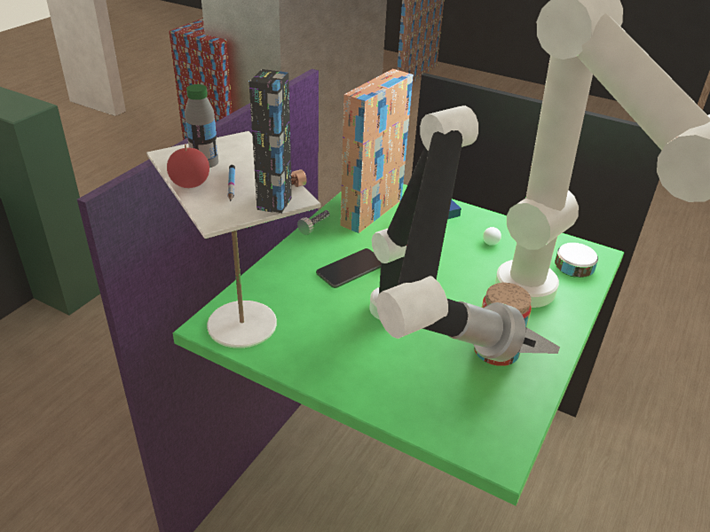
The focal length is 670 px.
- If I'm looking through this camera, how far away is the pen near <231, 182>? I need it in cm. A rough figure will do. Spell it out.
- one hundred three centimetres
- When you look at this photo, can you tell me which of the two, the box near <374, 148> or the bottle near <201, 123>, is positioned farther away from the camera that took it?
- the box
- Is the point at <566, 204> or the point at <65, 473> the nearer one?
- the point at <566, 204>
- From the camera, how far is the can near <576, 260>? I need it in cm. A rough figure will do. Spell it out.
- one hundred forty centimetres
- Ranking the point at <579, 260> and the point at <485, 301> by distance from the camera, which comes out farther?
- the point at <579, 260>
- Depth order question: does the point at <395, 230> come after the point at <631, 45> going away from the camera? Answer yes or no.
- yes
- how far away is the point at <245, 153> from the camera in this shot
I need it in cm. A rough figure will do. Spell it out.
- one hundred thirteen centimetres
